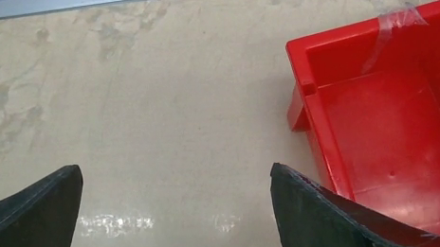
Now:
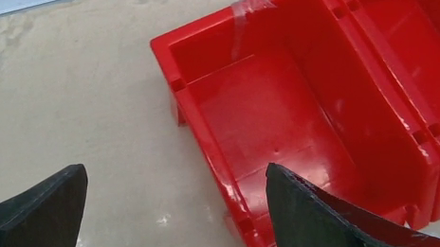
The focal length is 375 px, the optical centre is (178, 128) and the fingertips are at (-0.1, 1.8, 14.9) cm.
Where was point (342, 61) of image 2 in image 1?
out of view
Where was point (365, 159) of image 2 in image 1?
out of view
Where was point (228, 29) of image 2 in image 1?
[368, 41]
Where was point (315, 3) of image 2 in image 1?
out of view
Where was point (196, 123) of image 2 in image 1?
[321, 129]
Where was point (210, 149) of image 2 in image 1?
[330, 158]
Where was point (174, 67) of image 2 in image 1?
[307, 71]
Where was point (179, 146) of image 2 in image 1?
[288, 150]
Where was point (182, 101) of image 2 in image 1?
[310, 105]
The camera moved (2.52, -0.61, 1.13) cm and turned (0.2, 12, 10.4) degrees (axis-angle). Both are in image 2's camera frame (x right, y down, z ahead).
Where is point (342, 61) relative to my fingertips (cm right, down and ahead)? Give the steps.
In image 1: out of view, so can't triangulate
Depth ≈ 24.2 cm
Right of the camera = (x − centre x) × depth ÷ focal length = (342 − 178) × 24.2 ÷ 375 = 10.6 cm
Down from the camera = (y − centre y) × depth ÷ focal length = (61 − 128) × 24.2 ÷ 375 = -4.3 cm
Offset = (right, down, depth) − fingertips = (10.6, -4.3, 24.2) − (-0.1, 1.8, 14.9) = (10.7, -6.1, 9.3) cm
Between the fingers? no
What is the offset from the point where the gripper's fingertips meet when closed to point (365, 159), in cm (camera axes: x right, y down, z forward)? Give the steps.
In image 1: out of view, so can't triangulate
Depth ≈ 26.8 cm
Right of the camera = (x − centre x) × depth ÷ focal length = (365 − 178) × 26.8 ÷ 375 = 13.4 cm
Down from the camera = (y − centre y) × depth ÷ focal length = (159 − 128) × 26.8 ÷ 375 = 2.2 cm
Offset = (right, down, depth) − fingertips = (13.4, 2.2, 26.8) − (-0.1, 1.8, 14.9) = (13.5, 0.4, 11.9) cm
Between the fingers? no
